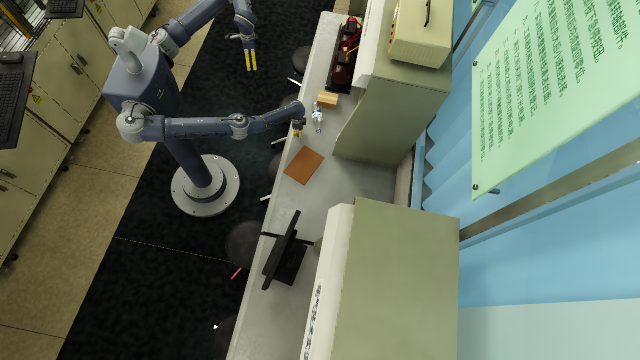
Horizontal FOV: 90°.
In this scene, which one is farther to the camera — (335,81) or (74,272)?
(74,272)

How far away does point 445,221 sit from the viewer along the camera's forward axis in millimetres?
963

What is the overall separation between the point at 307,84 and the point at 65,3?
1.459 metres

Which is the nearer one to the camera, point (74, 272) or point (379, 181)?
point (379, 181)

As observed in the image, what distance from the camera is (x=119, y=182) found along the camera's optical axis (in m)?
2.595

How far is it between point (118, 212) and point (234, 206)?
88.4 cm

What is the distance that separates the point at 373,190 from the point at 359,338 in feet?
3.721

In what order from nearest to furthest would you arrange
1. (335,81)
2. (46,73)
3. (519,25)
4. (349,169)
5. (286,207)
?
(519,25), (286,207), (349,169), (335,81), (46,73)

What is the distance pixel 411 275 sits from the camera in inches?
35.10

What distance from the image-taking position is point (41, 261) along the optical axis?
231.7 centimetres

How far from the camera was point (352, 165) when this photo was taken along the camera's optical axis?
1.932 m

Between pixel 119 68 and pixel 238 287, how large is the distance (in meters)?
1.621

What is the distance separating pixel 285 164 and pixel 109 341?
5.599 ft

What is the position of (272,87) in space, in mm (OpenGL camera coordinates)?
(-456, 889, -3085)

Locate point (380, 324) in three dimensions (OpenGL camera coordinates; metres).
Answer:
(0.157, -0.376, -0.836)

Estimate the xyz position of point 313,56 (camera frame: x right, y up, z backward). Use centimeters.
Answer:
(-4.5, 86.2, -224.2)

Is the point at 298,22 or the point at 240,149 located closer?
the point at 240,149

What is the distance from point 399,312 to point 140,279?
2139 millimetres

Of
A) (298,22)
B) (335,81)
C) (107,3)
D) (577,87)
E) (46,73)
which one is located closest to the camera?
(577,87)

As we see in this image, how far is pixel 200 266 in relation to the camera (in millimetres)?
2391

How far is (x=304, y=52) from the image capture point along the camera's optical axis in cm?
263.6

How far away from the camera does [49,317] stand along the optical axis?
2184 mm

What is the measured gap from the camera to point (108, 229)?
2.444 metres
